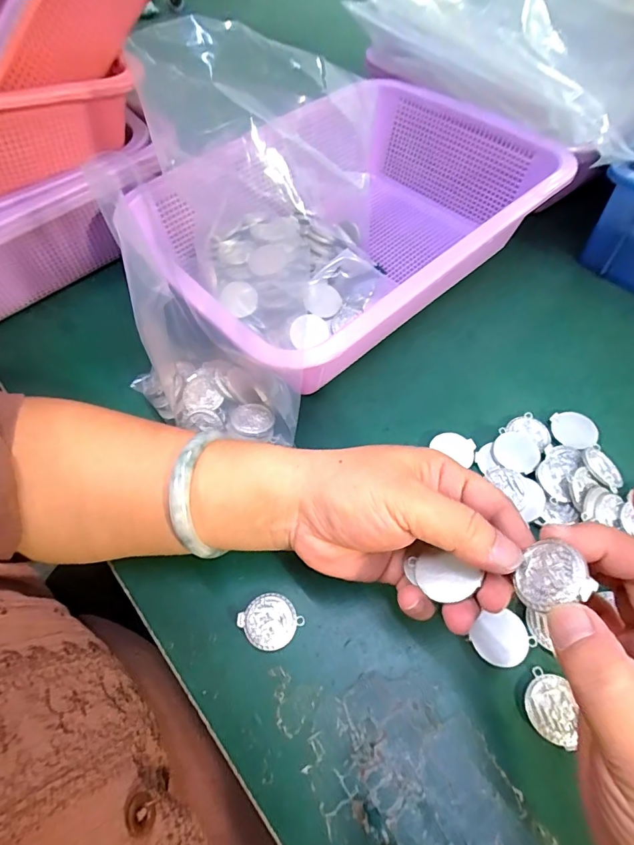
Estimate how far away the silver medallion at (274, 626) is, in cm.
25.1
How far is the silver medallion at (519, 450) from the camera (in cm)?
29.4
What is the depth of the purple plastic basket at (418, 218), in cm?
36.6
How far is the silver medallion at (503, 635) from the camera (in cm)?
24.2
